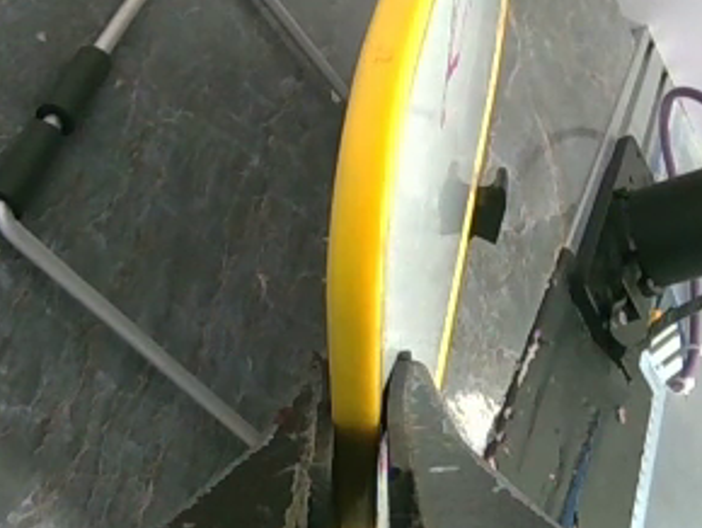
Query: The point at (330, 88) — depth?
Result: Roughly 36.4 cm.
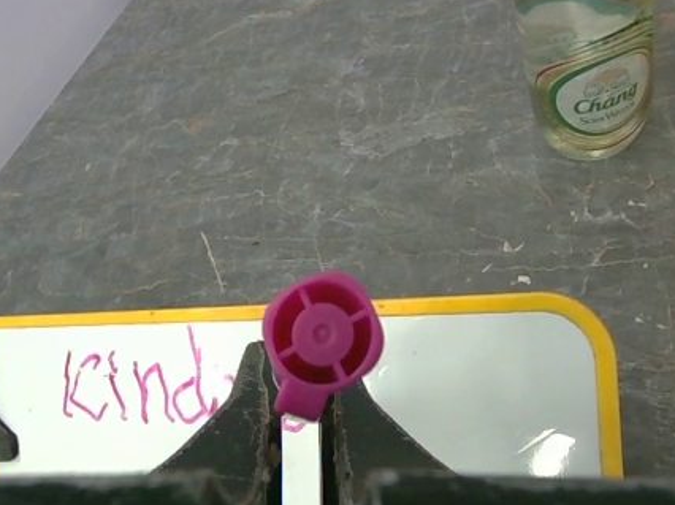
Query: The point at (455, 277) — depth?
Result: Roughly 38.0 cm.
